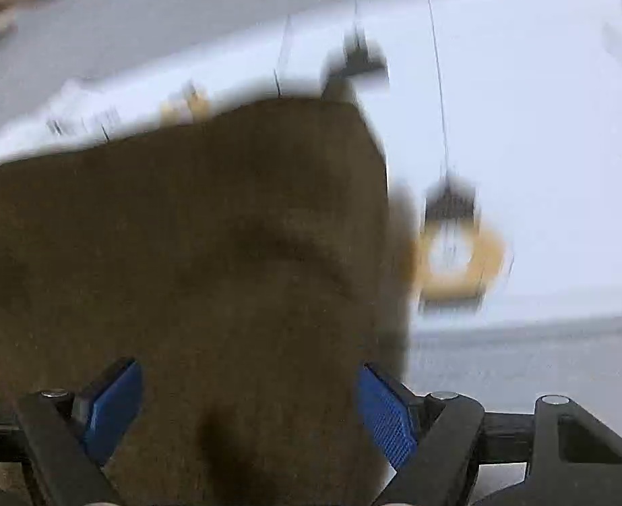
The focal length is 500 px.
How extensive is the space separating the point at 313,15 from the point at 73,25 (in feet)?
1.723

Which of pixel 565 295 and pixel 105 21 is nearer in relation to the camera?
pixel 565 295

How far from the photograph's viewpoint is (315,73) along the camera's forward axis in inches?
15.80

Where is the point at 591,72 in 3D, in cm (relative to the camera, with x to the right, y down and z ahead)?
(19.8, -12.3, 29.4)

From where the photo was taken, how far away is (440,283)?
0.848 feet

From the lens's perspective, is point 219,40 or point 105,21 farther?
point 105,21

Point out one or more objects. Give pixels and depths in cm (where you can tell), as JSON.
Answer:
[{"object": "pants", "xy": [182, 258]}, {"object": "printed cloth", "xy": [558, 102], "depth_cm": 29.3}]

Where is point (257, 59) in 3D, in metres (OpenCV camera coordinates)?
(-0.047, -0.180, 0.443)

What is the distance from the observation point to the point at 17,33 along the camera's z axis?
0.891 metres

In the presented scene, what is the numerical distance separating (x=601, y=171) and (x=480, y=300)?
0.362 ft

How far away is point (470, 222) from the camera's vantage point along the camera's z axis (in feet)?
0.892

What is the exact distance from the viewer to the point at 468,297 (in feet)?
0.814

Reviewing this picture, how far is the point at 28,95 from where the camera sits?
0.645 metres

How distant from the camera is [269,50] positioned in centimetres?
44.5

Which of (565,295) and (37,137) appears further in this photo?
(37,137)

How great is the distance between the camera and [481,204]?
0.277 m

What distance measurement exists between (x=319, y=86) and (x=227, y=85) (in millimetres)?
99

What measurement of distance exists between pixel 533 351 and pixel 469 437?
161 millimetres
